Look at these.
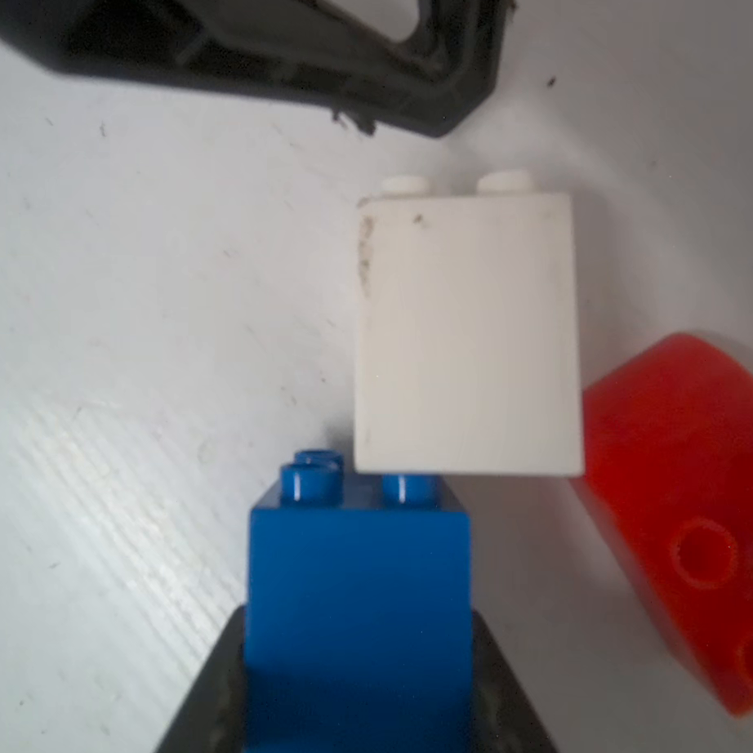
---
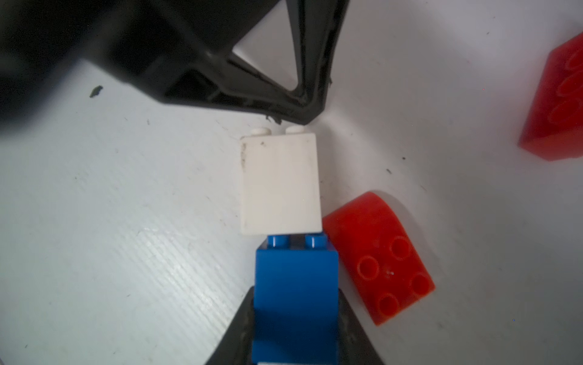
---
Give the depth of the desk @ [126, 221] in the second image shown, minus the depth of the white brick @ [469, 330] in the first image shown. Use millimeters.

24

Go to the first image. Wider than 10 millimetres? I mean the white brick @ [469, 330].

yes

